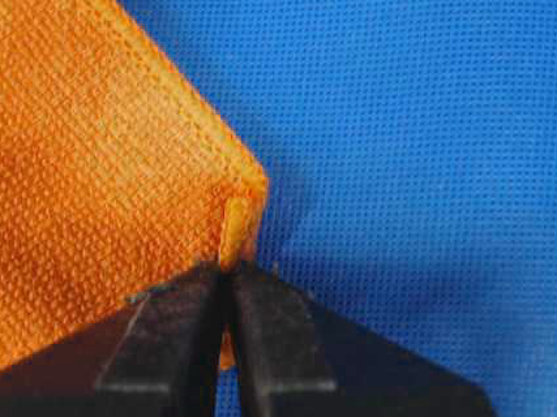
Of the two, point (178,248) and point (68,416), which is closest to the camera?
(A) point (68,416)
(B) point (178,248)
A
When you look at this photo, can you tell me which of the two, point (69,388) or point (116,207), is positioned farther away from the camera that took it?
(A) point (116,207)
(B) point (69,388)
A
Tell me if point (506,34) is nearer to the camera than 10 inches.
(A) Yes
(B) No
A
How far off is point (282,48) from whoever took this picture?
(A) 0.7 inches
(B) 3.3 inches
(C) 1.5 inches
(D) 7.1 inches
D
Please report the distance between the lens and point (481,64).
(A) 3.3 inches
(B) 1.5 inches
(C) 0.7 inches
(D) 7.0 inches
D
